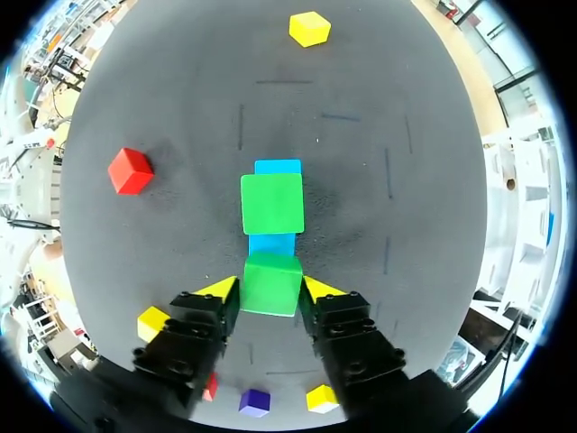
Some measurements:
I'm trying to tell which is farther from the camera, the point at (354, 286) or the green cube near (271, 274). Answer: Of the point at (354, 286) and the green cube near (271, 274), the one sitting further away is the point at (354, 286).
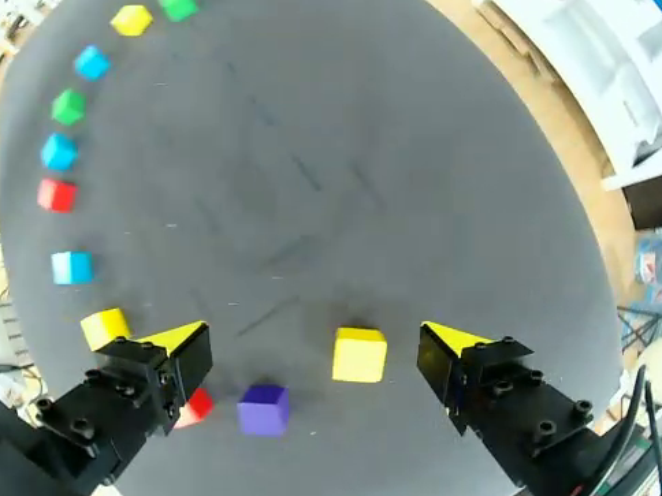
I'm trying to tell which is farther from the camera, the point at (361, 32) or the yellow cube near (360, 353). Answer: Of the point at (361, 32) and the yellow cube near (360, 353), the one sitting further away is the point at (361, 32).
